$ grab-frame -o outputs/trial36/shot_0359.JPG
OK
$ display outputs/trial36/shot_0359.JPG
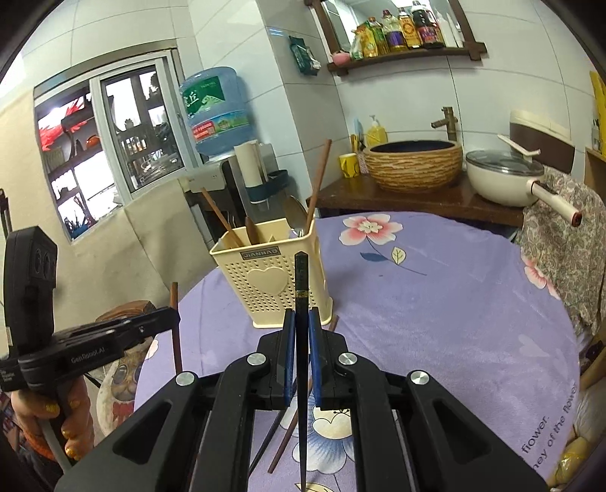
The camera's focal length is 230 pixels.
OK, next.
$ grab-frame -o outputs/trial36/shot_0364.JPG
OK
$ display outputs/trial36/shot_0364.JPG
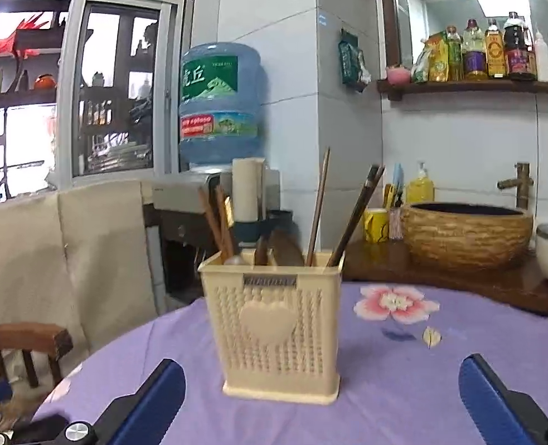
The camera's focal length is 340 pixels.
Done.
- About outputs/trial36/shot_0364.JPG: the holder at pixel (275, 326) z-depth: 327 mm.
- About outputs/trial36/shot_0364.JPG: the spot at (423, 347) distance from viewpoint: 416 mm.
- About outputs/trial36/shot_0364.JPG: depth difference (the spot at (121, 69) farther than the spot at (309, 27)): 152 mm.
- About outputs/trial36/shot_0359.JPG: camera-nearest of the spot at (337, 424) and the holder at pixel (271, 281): The spot at (337, 424).
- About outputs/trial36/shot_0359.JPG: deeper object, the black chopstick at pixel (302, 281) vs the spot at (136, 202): The spot at (136, 202).
